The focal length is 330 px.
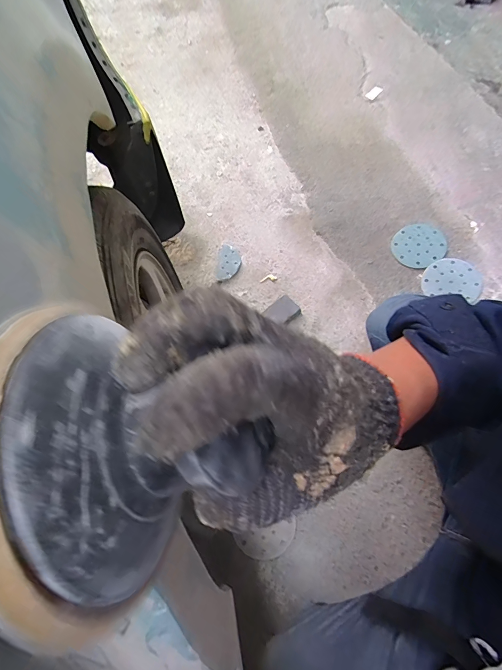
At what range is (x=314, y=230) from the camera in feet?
3.698

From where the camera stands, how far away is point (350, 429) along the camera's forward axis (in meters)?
0.158

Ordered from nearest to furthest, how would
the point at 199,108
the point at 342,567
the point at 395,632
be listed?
the point at 395,632 → the point at 342,567 → the point at 199,108

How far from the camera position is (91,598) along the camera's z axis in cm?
11.9

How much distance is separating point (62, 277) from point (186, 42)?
214.1 cm

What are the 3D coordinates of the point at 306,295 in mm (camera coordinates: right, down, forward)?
(171, -122, 1026)

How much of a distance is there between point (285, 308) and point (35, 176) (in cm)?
82.6

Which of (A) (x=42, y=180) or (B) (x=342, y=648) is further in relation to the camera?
(B) (x=342, y=648)

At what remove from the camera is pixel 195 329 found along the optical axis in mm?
139

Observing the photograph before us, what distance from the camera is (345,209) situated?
1.129 meters

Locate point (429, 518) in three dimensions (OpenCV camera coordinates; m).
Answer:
(0.401, 0.413, 0.752)

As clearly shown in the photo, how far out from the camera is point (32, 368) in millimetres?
120

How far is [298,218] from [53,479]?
3.818 feet

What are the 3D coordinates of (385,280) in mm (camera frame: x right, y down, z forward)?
(404, -162, 1004)

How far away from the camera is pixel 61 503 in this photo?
0.111 metres

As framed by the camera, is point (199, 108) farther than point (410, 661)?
Yes

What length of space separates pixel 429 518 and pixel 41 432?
882mm

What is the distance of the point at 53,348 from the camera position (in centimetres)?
13.0

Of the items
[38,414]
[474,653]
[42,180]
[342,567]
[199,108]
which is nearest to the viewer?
[38,414]

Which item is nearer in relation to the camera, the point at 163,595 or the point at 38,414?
the point at 38,414

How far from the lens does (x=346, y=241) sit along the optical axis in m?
1.085

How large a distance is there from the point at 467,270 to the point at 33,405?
1105 millimetres

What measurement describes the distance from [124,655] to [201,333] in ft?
0.682
